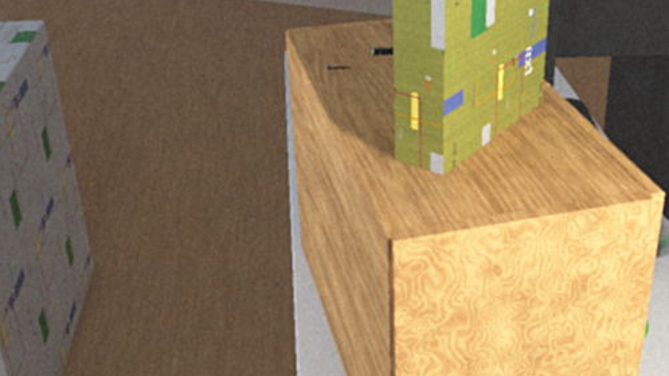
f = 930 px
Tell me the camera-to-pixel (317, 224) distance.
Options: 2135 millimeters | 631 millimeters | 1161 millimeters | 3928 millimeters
1161 millimeters
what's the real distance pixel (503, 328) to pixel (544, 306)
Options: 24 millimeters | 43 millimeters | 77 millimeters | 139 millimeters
43 millimeters
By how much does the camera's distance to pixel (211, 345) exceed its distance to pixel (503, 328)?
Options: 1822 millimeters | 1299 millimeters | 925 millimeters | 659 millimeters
1822 millimeters
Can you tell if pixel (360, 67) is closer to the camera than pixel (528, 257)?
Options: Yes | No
No
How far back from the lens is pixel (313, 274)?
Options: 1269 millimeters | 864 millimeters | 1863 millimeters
1269 millimeters
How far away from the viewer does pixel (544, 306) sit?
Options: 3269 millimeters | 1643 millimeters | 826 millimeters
826 millimeters
